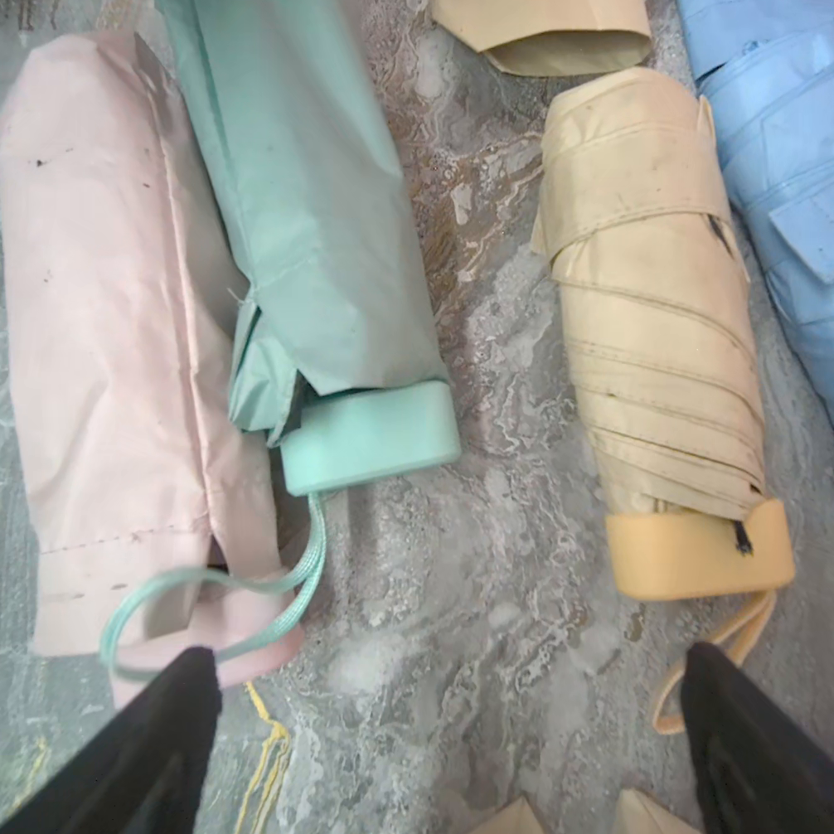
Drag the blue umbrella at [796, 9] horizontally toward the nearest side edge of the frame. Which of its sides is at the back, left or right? left
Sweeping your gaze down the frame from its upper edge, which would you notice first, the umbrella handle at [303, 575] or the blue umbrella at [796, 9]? the blue umbrella
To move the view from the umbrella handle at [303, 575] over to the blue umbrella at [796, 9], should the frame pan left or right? right
